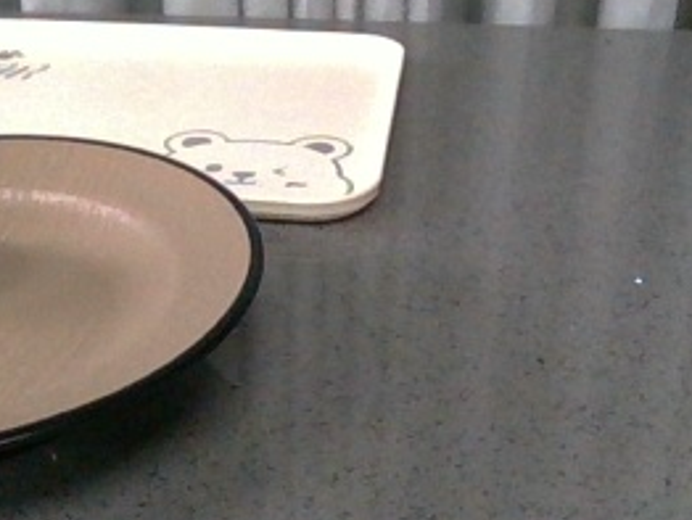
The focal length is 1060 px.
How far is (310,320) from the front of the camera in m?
0.42

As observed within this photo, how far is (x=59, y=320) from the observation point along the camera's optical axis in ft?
1.22

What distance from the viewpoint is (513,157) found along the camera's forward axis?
0.57m

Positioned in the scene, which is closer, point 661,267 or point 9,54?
point 661,267

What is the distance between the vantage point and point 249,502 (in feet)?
1.05

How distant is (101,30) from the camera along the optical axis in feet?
2.38

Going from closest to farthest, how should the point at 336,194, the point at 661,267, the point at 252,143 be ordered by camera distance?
the point at 661,267
the point at 336,194
the point at 252,143

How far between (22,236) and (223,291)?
11.8 cm

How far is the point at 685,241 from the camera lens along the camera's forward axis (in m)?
0.49

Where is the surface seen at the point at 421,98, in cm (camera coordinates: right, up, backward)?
(4.6, 9.8, -65.4)

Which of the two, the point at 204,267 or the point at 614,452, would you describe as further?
the point at 204,267

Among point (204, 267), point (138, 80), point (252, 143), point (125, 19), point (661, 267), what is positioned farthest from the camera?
point (125, 19)

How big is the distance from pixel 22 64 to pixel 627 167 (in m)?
0.39

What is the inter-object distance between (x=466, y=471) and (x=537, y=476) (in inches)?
0.89

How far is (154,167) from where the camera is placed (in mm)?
431

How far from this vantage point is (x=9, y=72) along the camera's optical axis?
26.54 inches

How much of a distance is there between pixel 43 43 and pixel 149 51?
0.258 feet

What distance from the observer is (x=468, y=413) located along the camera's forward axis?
1.198ft

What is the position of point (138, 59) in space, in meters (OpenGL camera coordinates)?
(-0.137, 0.132, -0.697)

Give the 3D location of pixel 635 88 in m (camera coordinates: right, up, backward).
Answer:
(0.183, 0.109, -0.680)

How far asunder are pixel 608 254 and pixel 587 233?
0.02m

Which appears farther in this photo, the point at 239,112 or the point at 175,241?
the point at 239,112

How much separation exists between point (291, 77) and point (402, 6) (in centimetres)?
16.6
